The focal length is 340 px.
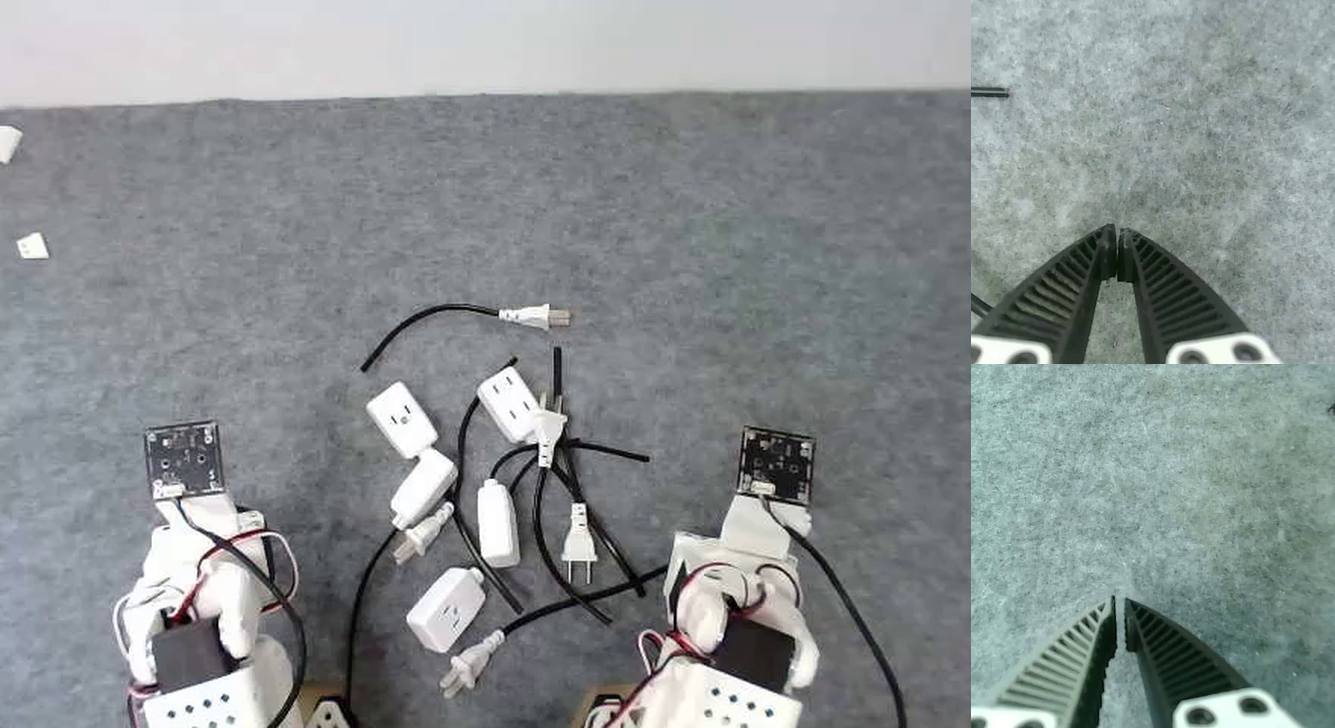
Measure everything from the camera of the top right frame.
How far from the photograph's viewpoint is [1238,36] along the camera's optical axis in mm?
149

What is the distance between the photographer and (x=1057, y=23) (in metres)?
0.14

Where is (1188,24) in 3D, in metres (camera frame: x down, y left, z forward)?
(-0.068, -0.015, 0.148)

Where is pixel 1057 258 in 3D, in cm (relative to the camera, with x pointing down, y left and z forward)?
(2.4, 3.0, 10.5)

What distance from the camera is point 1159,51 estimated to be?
14.5cm

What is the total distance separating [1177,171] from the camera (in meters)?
0.14

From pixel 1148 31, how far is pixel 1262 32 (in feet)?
0.16

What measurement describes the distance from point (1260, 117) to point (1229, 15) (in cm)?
4.6

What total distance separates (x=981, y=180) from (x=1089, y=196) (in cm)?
4.3

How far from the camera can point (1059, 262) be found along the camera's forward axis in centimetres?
10.3

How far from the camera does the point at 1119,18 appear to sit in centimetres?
14.5

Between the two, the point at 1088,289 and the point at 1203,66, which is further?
the point at 1203,66

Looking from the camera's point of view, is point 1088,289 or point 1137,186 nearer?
point 1088,289

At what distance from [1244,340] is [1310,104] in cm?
11.1

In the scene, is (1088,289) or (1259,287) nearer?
(1088,289)

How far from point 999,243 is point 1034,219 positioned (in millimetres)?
16

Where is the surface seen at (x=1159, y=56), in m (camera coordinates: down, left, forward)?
(-0.053, -0.003, 0.145)

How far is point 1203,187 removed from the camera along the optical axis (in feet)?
0.46

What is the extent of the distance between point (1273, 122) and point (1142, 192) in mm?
63

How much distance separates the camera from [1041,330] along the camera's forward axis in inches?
3.14

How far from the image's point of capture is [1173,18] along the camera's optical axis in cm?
14.7
